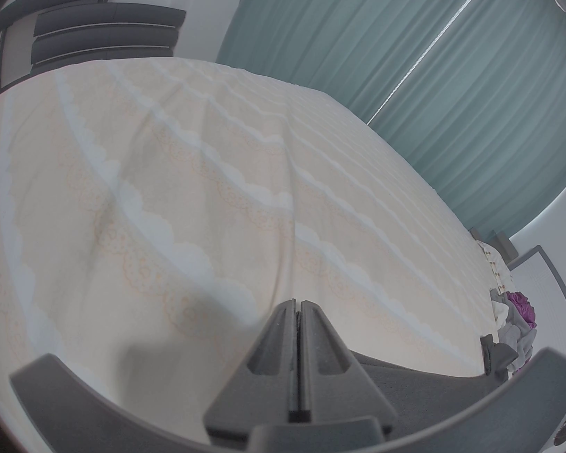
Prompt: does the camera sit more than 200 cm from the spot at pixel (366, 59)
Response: nope

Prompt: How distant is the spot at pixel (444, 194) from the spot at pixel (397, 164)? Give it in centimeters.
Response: ~103.7 cm

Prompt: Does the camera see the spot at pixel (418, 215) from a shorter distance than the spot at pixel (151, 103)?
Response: nope

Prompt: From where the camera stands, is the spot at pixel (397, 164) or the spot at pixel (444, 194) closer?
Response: the spot at pixel (397, 164)

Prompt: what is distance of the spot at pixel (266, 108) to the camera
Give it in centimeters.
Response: ~25.9 cm

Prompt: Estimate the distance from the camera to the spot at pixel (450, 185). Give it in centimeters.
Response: ~103.3 cm

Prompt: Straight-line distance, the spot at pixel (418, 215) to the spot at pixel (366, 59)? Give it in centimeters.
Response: ~132.0 cm

